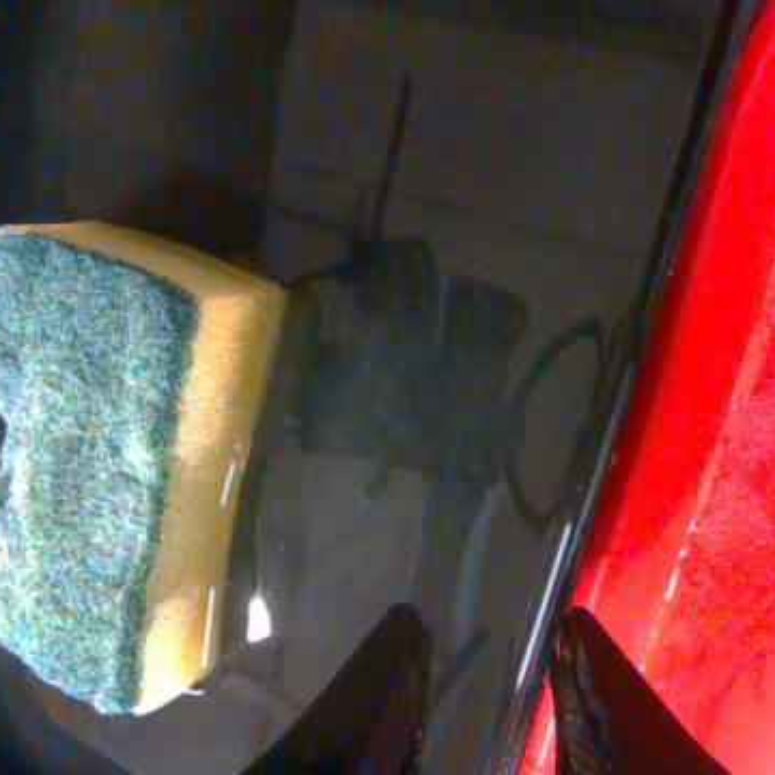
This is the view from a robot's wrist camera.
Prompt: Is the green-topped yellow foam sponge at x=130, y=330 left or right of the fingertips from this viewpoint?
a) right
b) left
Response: b

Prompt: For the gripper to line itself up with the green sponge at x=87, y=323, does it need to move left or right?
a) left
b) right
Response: a

